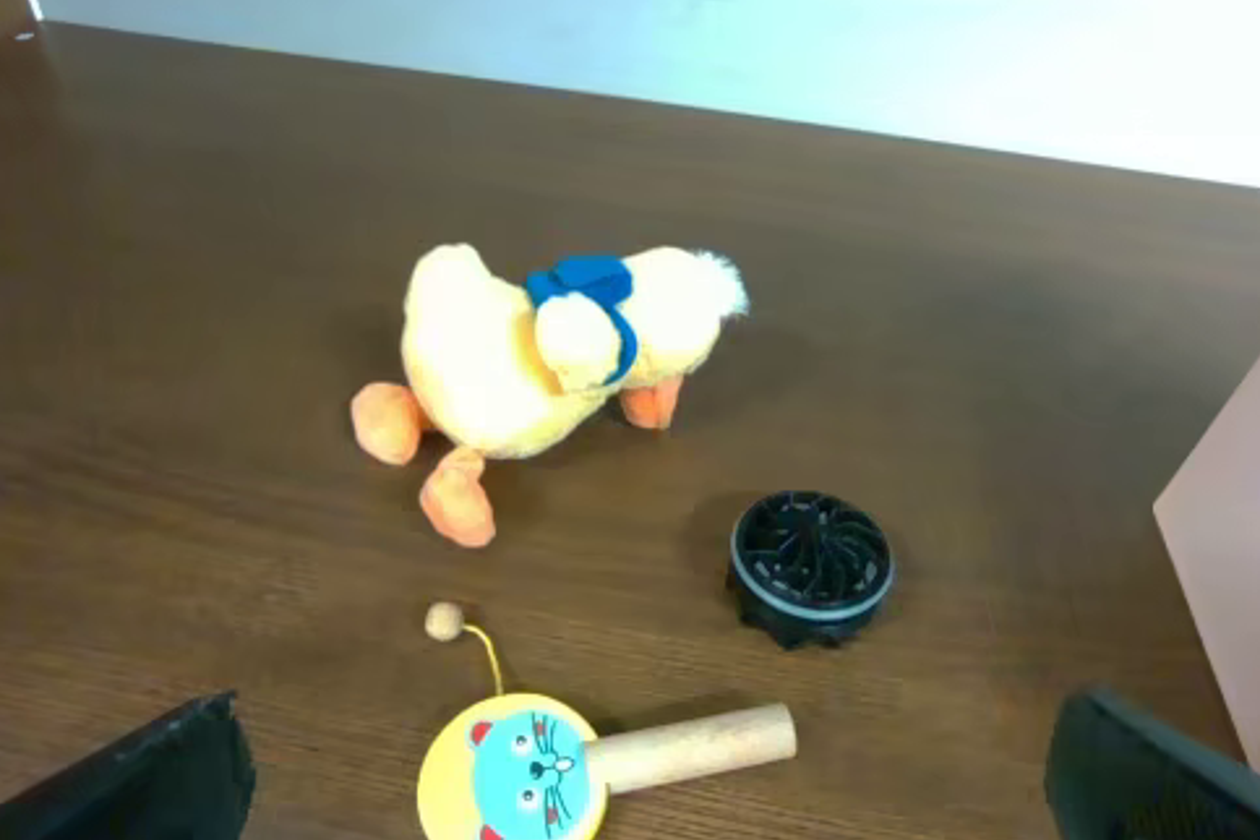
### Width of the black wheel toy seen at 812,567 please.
Around 5.1 cm across.

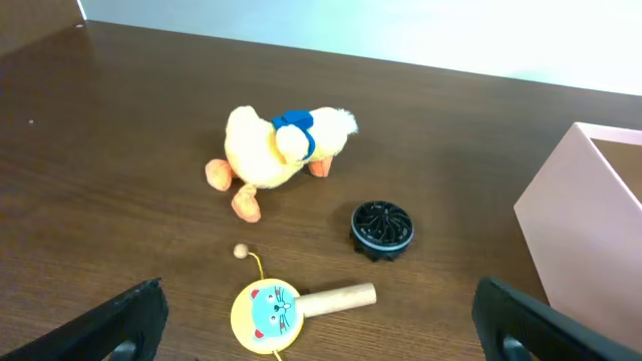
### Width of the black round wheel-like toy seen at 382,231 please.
Around 5.1 cm across.

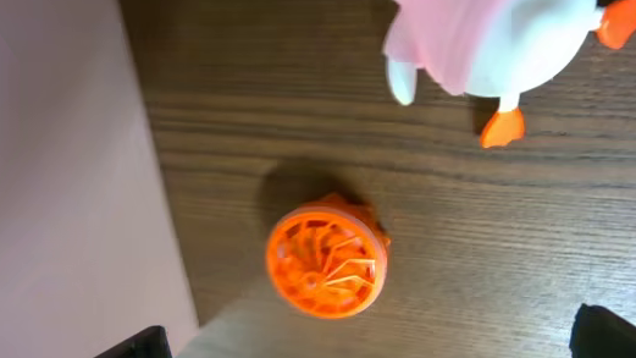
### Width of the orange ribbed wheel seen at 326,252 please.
Around 5.2 cm across.

